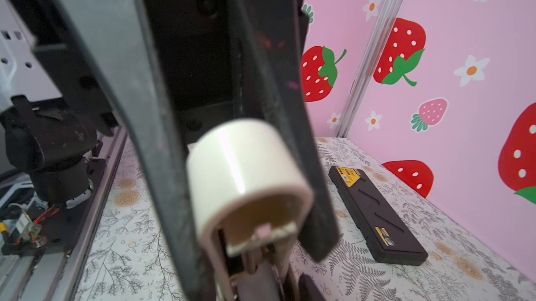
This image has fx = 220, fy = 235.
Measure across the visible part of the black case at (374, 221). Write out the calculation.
Real span ≈ 24.4 cm
Opposite edges: (331, 166), (407, 264)
Span in the image = sqrt((407 - 331)^2 + (264 - 166)^2) = 124 px
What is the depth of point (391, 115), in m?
0.68
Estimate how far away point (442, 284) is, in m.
0.35
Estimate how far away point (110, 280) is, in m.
0.26
